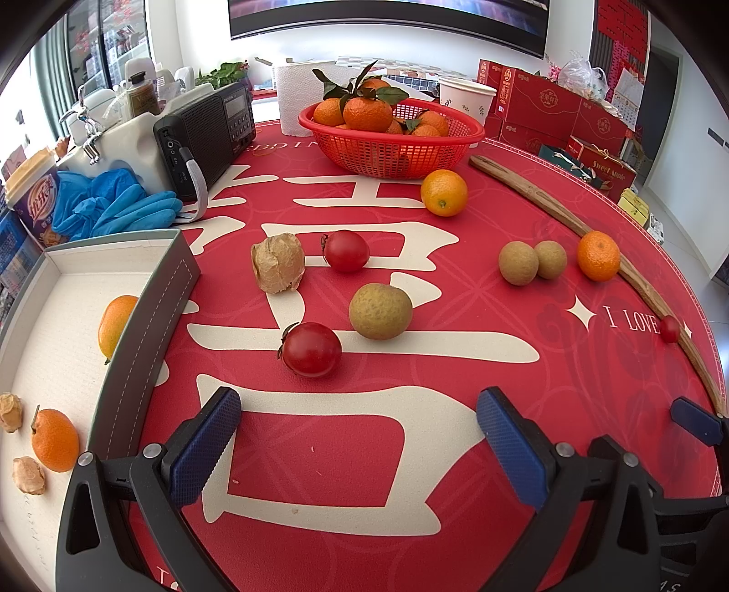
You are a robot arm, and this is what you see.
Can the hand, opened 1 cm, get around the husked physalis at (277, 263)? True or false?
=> False.
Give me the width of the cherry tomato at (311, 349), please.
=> Approx. 0.024 m.
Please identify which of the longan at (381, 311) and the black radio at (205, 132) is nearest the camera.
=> The longan.
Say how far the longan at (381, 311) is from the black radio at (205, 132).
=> Approx. 0.225 m.
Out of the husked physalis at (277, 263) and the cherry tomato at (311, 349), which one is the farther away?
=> The husked physalis.
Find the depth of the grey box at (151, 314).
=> Approx. 0.108 m.
